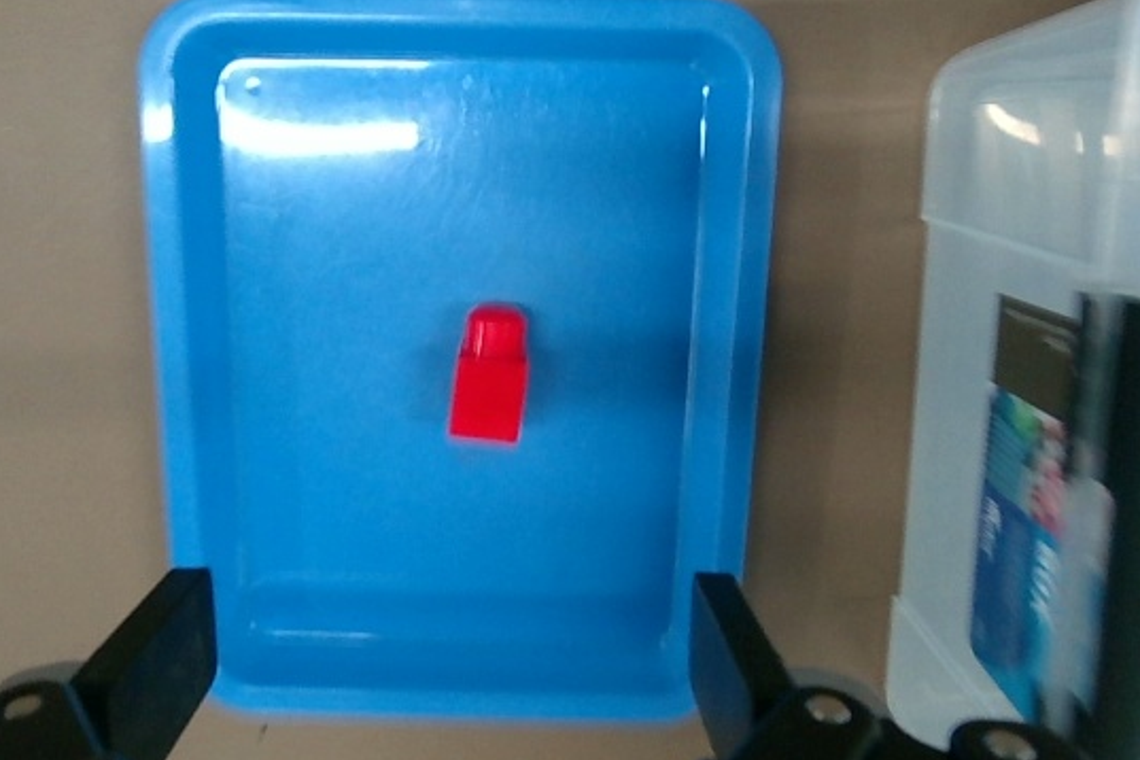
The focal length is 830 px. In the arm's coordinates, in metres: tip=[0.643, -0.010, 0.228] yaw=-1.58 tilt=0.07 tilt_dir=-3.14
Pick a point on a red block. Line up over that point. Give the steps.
Red block: pixel (493, 376)
Going straight down, the gripper lands at: (479, 385)
Offset right in the picture ~ 0.006 m
Offset up in the picture ~ 0.003 m
Picture right, in the arm's axes = (cos(yaw), sin(yaw)) = (cos(-1.58), sin(-1.58)) = (-0.009, -1.000)
Picture up, in the arm's axes = (-sin(yaw), cos(yaw)) = (1.000, -0.009)
Move = offset right * picture right + offset up * picture up = 0.006 * (-0.009, -1.000) + 0.003 * (1.000, -0.009) = (0.003, -0.006) m
New position = tip + move = (0.643, -0.010) + (0.003, -0.006) = (0.646, -0.016) m
Length of the move = sqrt(0.003**2 + (-0.006)**2) = 0.007 m
Already lined up (within 0.02 m)? 0.007 < 0.02, so yes
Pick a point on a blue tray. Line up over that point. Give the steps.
Blue tray: pixel (327, 260)
Going straight down, the gripper lands at: (479, 385)
Offset right in the picture ~ -0.069 m
Offset up in the picture ~ 0.051 m
Picture right, in the arm's axes = (cos(yaw), sin(yaw)) = (cos(-1.58), sin(-1.58)) = (-0.009, -1.000)
Picture up, in the arm's axes = (-sin(yaw), cos(yaw)) = (1.000, -0.009)
Move = offset right * picture right + offset up * picture up = -0.069 * (-0.009, -1.000) + 0.051 * (1.000, -0.009) = (0.052, 0.069) m
New position = tip + move = (0.643, -0.010) + (0.052, 0.069) = (0.695, 0.059) m
Length of the move = sqrt(0.052**2 + 0.069**2) = 0.086 m
Already lined up (within 0.02 m)? 0.086 >= 0.02, so no
